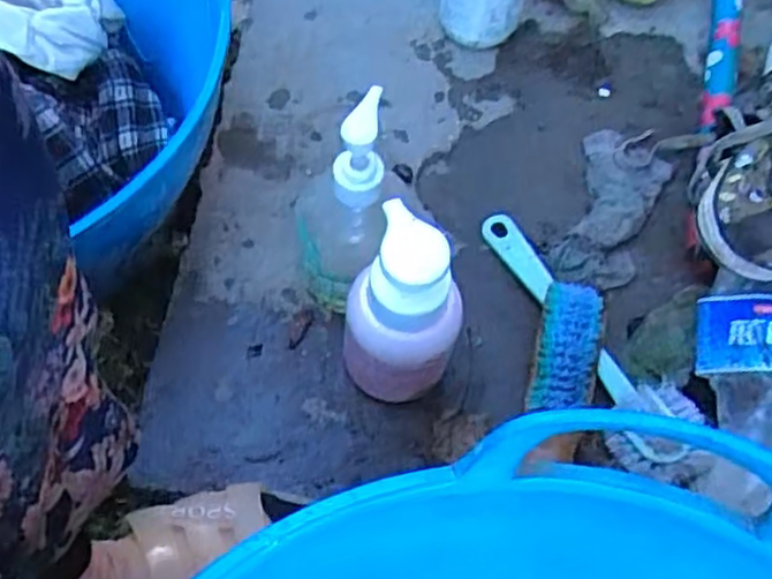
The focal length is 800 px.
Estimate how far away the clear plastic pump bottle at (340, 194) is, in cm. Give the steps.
Edge pixels: (354, 108), (342, 314)
Physical size ≈ 12.7 cm
Size in pixels = √((354 − 342)² + (314 − 108)²) = 206 px
Depth = focal length × physical size / size in pixels = 800 × 12.7 / 206 = 49.3 cm
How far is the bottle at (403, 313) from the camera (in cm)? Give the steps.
Edge pixels: (437, 229), (371, 398)
Physical size ≈ 10.8 cm
Size in pixels = √((437 − 371)² + (398 − 229)²) = 181 px
Depth = focal length × physical size / size in pixels = 800 × 10.8 / 181 = 47.7 cm
